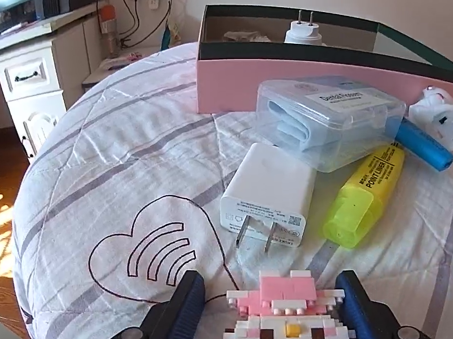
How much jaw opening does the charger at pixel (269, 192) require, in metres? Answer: Close to 0.038 metres.
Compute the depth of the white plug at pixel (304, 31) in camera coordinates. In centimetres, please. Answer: Depth: 27.2 centimetres.
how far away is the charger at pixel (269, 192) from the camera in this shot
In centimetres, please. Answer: Approximately 13.5 centimetres.
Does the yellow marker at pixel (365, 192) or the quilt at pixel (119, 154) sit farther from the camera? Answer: The quilt is more distant.
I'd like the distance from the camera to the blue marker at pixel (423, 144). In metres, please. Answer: 0.183 metres.
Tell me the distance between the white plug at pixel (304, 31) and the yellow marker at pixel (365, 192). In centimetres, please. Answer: Somewhere around 21.4 centimetres.
